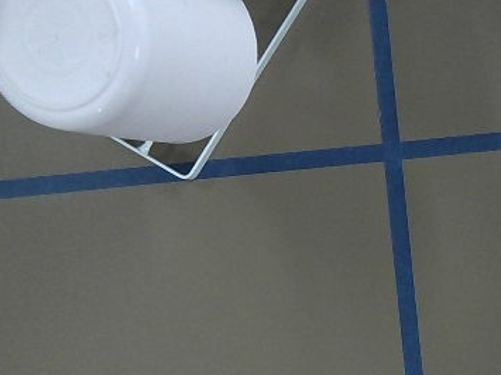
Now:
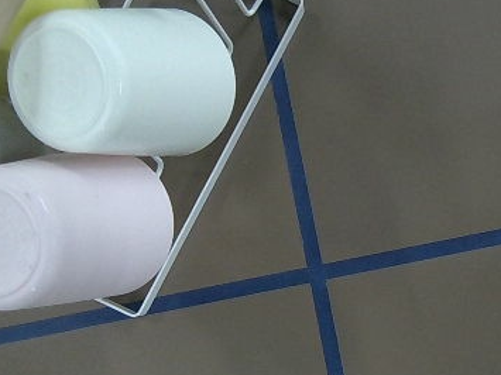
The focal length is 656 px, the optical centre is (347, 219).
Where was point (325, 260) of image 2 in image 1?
[403, 137]
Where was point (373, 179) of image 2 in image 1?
[467, 50]
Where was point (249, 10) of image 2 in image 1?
out of view
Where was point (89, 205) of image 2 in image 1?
[177, 10]
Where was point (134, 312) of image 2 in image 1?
[183, 174]
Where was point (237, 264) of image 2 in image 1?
[303, 132]
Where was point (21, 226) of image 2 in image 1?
[98, 20]
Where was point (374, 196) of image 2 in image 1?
[466, 70]
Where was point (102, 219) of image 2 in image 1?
[189, 32]
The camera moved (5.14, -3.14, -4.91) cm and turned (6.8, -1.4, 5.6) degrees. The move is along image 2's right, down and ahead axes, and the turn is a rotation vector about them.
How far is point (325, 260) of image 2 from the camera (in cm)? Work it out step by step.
In image 1: (403, 137)
Lens distortion: small
With the camera's turn undone = (403, 137) rotated by (-6.8, 1.4, -5.6) degrees = (414, 209)
Disparity in x = 414 - 325 = 89 px
Pixels from centre = 414 - 347 = 67 px
Depth = (focal length · move right - pixels from centre · move ahead) / disparity = (656 · 5.14 - 67 · (-4.91)) / 89 = (3371.84 - (-328.97)) / 89 = 3700.81 / 89 = 41.6 cm
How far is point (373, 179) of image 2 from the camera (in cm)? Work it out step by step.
In image 1: (467, 50)
Lens distortion: small
With the camera's turn undone = (467, 50) rotated by (-6.8, 1.4, -5.6) degrees = (468, 119)
Disparity in x = 468 - 373 = 95 px
Pixels from centre = 468 - 347 = 121 px
Depth = (focal length · move right - pixels from centre · move ahead) / disparity = (656 · 5.14 - 121 · (-4.91)) / 95 = (3371.84 - (-594.11)) / 95 = 3965.95 / 95 = 41.7 cm
